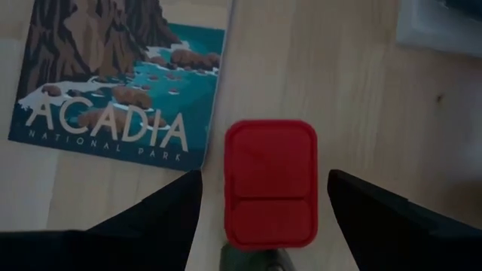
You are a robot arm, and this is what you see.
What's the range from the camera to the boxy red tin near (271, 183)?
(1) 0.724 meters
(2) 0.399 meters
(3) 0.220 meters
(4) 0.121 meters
(4)
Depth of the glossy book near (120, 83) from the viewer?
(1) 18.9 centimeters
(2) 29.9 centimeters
(1)
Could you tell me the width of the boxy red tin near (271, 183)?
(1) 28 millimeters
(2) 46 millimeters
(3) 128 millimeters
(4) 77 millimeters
(2)
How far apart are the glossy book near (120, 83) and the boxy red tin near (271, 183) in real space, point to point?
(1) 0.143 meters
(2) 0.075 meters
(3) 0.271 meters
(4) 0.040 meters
(1)
